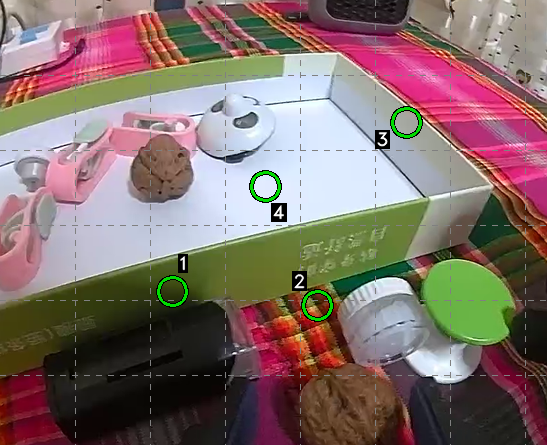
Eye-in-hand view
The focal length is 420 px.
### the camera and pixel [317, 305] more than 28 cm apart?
no

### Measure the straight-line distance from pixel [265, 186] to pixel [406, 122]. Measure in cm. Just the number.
8.0

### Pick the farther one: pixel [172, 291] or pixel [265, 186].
pixel [265, 186]

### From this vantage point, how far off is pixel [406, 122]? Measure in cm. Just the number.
20.3

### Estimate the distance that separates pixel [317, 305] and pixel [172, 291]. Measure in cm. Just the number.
5.5

